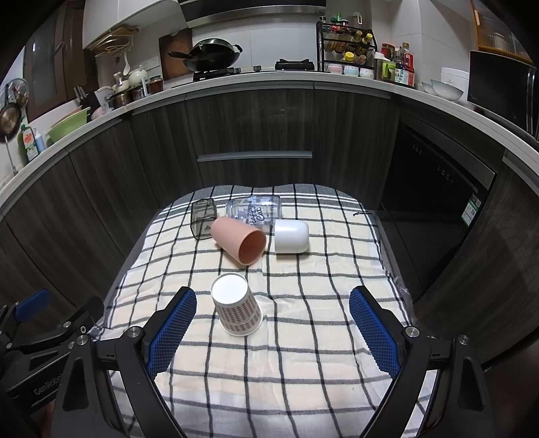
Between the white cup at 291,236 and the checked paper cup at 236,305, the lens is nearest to the checked paper cup.
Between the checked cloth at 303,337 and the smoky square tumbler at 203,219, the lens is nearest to the checked cloth.
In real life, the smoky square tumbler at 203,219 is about 101 millimetres long.
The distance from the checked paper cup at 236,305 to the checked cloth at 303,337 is 126 millimetres.
